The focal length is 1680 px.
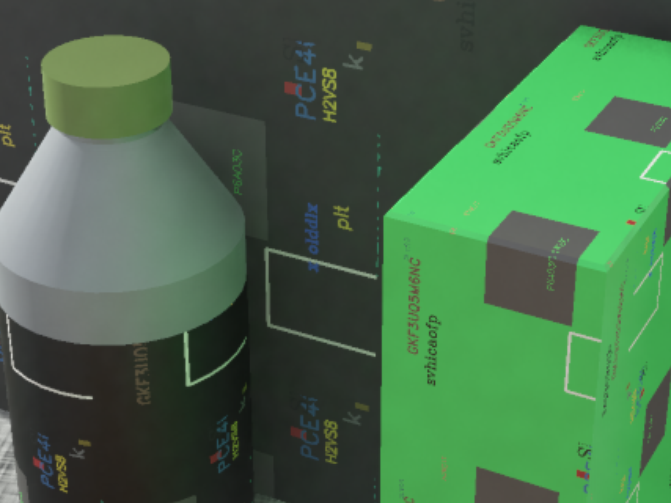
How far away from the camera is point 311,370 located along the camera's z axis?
0.451m

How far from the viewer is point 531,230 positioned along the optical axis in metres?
0.280

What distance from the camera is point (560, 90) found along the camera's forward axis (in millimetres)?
328

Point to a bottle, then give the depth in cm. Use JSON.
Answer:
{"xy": [126, 346], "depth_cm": 39.3}

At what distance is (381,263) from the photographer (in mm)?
423

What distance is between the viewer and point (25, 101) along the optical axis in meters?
0.454
